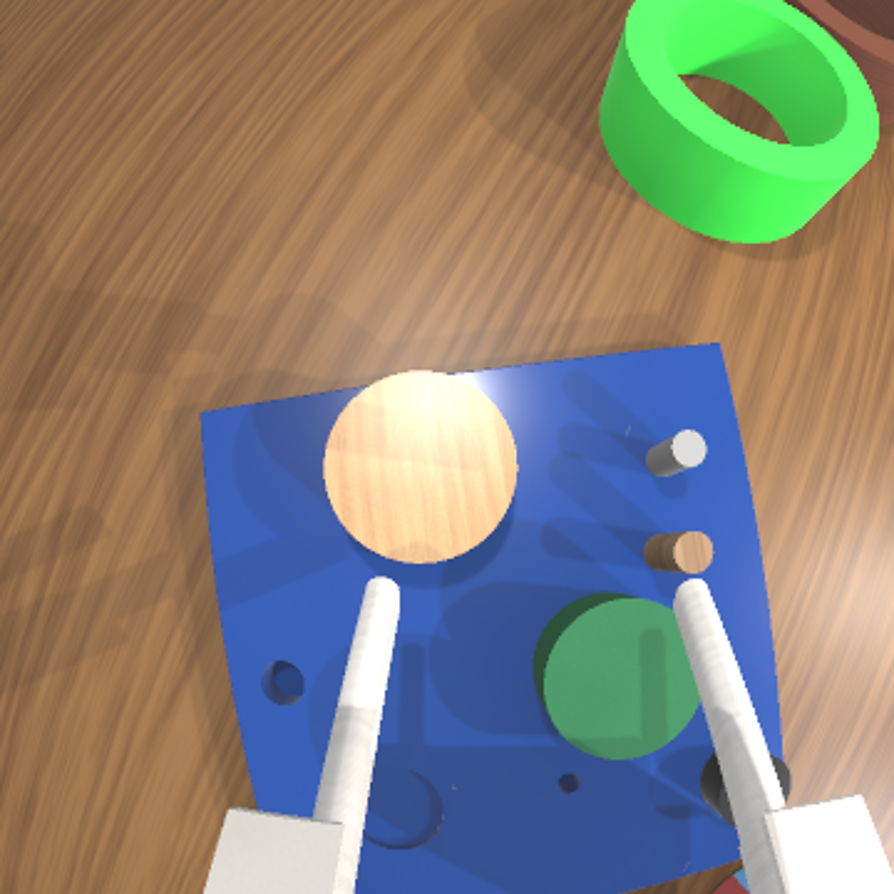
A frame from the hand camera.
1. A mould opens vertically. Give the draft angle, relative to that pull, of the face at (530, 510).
90 degrees
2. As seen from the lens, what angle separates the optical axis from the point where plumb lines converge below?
9 degrees
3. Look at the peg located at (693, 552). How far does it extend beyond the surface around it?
3cm
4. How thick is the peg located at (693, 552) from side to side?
1cm
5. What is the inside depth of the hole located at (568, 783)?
1cm
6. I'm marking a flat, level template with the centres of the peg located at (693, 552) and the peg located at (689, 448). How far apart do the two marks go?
3cm
